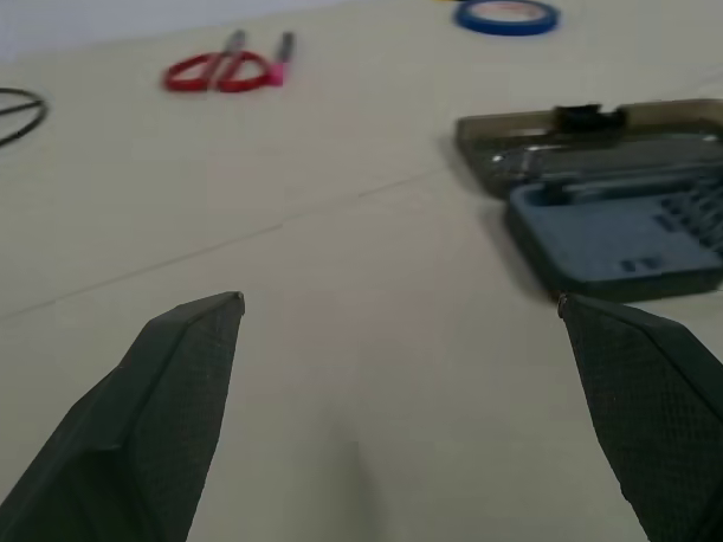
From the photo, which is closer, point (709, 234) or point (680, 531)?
point (680, 531)

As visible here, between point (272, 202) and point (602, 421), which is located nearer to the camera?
point (602, 421)

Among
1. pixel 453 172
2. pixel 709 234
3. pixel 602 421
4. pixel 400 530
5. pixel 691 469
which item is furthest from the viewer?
pixel 453 172

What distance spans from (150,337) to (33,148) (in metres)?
0.342

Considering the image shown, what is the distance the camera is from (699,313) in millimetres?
207

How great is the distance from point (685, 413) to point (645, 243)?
7.31 inches

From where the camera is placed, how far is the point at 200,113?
0.370 metres

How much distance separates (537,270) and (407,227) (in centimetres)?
7.1

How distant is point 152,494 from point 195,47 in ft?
1.727

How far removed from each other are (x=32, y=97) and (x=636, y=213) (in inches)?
18.54

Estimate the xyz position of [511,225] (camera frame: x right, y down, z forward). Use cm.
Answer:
(8.0, -2.4, 25.0)

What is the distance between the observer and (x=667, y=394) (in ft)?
0.223

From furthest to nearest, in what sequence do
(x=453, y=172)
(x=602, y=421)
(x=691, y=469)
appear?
(x=453, y=172)
(x=602, y=421)
(x=691, y=469)

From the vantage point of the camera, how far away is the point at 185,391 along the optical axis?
7.0cm

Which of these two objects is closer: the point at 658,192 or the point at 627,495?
the point at 627,495

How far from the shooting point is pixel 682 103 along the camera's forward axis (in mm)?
351

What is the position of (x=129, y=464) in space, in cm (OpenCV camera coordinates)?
(-2.8, 2.4, 5.6)

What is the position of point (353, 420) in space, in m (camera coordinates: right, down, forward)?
(-0.003, 0.054, 0.167)

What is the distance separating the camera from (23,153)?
323 mm

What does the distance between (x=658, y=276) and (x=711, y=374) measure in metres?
0.166

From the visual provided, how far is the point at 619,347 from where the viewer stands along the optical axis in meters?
0.080

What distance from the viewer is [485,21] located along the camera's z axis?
1.729ft

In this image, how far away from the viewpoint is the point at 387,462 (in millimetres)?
155
